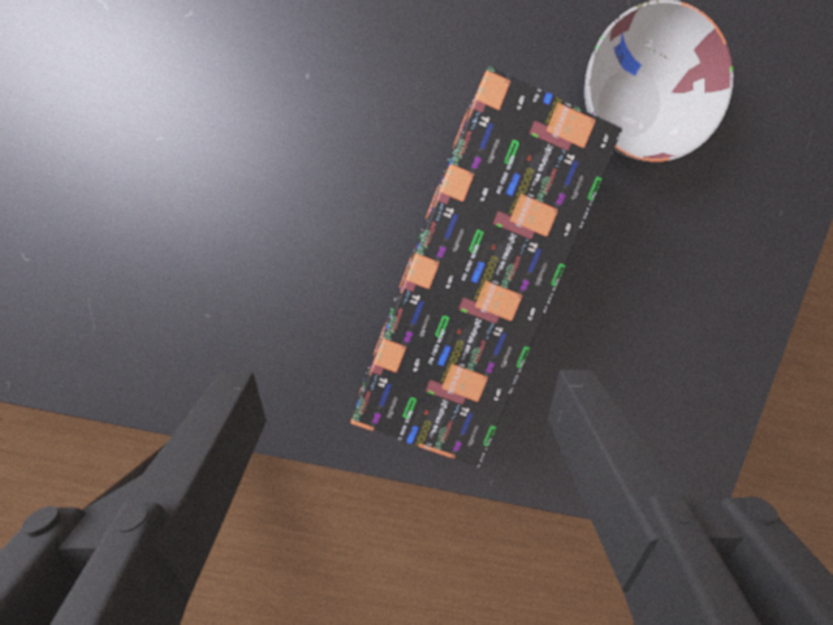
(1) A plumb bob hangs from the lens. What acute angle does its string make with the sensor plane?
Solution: ~82 degrees
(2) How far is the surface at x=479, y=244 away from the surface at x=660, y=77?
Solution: ~18.3 cm
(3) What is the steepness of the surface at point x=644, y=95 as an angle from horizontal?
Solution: ~0 degrees
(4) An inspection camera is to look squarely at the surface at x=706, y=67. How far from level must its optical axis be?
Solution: ~32 degrees
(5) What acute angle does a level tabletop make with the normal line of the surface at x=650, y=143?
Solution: ~44 degrees
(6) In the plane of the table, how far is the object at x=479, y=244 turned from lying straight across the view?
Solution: ~69 degrees
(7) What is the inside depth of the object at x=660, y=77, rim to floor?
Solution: ~3.0 cm
